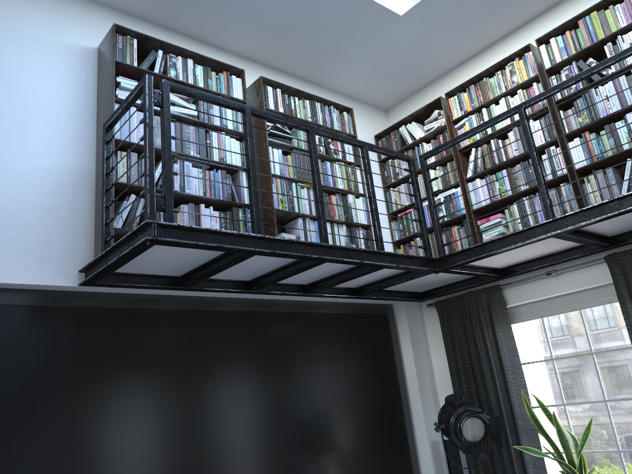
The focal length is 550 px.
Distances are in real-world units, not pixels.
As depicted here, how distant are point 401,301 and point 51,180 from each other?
123 inches

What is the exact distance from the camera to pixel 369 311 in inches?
193

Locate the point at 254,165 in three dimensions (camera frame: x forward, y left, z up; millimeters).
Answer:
(3174, 356, 286)

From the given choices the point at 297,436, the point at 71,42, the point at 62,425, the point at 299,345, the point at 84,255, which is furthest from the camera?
the point at 299,345

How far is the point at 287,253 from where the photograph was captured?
3.09m

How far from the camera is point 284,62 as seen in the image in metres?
4.90

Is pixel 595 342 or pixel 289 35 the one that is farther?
pixel 289 35

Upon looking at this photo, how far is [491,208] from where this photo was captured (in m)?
4.61

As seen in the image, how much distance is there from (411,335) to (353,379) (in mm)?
779

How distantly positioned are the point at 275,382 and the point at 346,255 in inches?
48.7

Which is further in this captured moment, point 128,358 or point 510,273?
point 510,273

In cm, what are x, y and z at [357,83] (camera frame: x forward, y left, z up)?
(536, -41, 129)

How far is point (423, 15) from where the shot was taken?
4519mm

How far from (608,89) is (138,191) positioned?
10.9 feet

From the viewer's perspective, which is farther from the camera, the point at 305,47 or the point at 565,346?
the point at 305,47

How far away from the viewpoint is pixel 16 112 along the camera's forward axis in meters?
3.32

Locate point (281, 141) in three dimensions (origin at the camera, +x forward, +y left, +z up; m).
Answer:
(4.35, 0.28, 0.58)

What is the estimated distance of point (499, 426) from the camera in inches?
146

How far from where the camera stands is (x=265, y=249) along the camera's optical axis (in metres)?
2.99

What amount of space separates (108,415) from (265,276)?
4.24 ft

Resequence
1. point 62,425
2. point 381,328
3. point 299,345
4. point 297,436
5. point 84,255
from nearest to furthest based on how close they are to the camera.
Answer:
point 62,425
point 84,255
point 297,436
point 299,345
point 381,328

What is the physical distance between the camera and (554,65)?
4215 mm

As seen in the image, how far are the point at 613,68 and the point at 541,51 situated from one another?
0.60 meters
